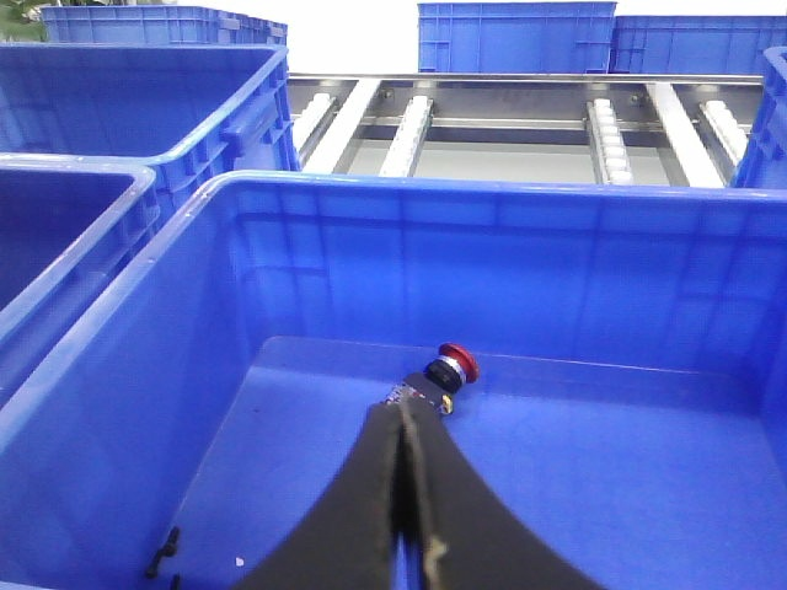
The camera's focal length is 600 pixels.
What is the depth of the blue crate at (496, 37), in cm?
131.7
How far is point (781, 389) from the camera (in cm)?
42.2
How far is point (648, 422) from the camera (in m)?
0.453
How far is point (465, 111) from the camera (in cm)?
109.2
